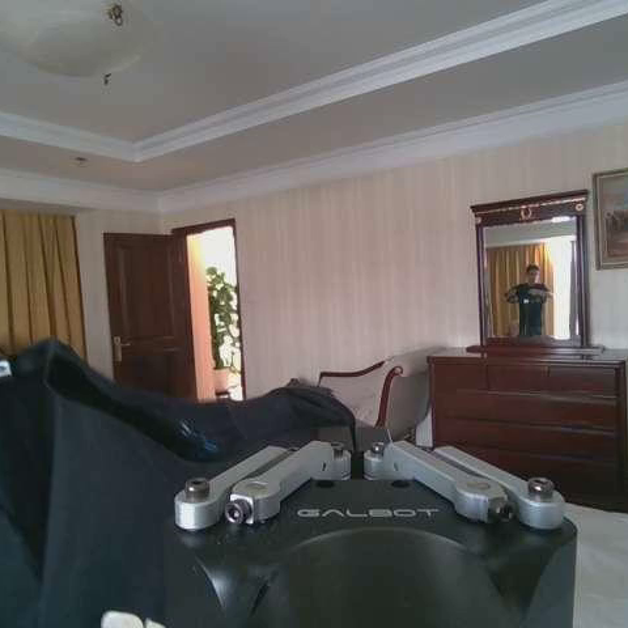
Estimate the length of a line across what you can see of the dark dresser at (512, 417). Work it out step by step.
Physical span ≈ 110.4 cm
Edge pixels: (432, 408), (627, 431)
Span in the image = √((627 − 432)² + (431 − 408)²) = 196 px
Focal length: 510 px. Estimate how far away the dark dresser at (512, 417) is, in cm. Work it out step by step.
Distance = focal length × physical span ÷ span in the image = 510 × 110.4 ÷ 196 = 287.3 cm
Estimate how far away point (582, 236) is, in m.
3.167
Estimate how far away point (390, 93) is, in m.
2.965
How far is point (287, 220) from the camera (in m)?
4.488
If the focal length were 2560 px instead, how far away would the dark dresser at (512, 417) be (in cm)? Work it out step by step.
Distance = focal length × physical span ÷ span in the image = 2560 × 110.4 ÷ 196 = 1442.0 cm
